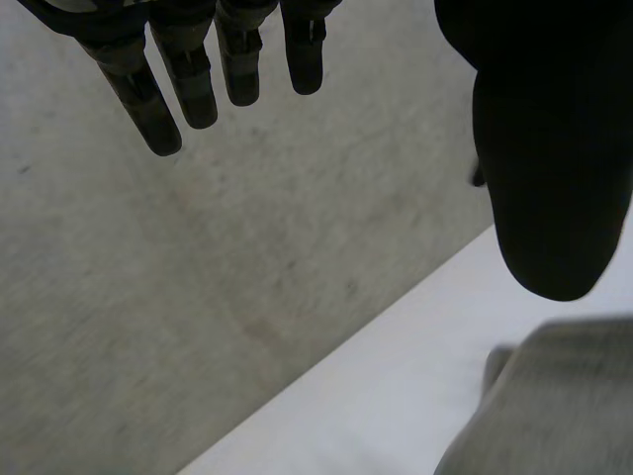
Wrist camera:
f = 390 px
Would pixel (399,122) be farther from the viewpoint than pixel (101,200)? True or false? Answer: true
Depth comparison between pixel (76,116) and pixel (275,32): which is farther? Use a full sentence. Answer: Comparing pixel (275,32) and pixel (76,116), the more distant object is pixel (275,32).
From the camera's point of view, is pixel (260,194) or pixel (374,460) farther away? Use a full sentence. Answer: Measured from the camera, the farther of pixel (374,460) and pixel (260,194) is pixel (260,194).
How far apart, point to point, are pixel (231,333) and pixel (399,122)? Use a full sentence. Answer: The 3D distance between pixel (231,333) and pixel (399,122) comes to 21.1 inches.
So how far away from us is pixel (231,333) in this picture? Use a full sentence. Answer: The distance from the camera to pixel (231,333) is 24.6 inches.
